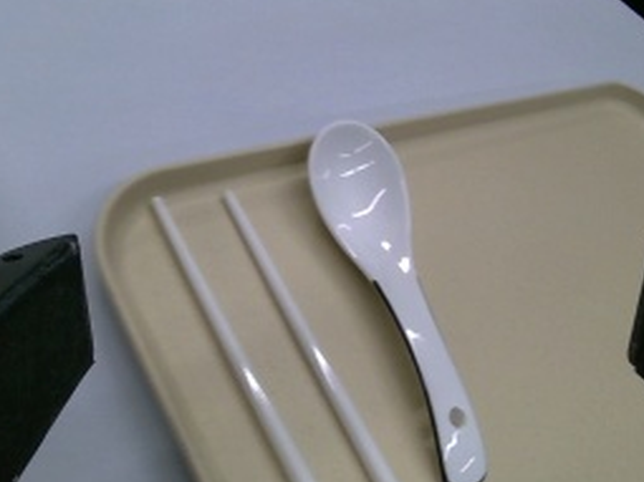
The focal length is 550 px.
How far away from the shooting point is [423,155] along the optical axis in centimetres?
26.2

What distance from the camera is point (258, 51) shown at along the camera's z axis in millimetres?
271

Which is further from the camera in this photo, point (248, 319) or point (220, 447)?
point (248, 319)

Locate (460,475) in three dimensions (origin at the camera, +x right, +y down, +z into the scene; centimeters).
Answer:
(4.2, 7.1, 16.6)

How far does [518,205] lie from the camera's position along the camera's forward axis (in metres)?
0.267

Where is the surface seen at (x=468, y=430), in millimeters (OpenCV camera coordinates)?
(46, 60, 174)

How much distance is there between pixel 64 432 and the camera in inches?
5.46

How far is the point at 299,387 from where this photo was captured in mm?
167

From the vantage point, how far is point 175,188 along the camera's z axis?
0.190 m

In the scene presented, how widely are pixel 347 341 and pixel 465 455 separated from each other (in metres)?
0.050

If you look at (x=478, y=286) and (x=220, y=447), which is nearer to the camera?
(x=220, y=447)

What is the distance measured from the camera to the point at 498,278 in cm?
23.1

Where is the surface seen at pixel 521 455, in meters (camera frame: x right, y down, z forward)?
(0.066, 0.071, 0.183)

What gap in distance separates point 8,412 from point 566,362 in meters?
0.203

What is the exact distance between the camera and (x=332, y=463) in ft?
0.514

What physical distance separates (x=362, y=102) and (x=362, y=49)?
0.049m

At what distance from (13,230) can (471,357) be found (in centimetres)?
16.0

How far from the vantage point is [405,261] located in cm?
20.0

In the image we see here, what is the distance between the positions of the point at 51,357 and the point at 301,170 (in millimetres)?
156

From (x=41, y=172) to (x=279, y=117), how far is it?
10.4cm

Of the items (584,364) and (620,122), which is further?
(620,122)

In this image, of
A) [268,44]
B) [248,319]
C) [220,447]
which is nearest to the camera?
[220,447]

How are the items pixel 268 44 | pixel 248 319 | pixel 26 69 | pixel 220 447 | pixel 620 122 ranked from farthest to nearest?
pixel 620 122 > pixel 268 44 > pixel 26 69 > pixel 248 319 > pixel 220 447
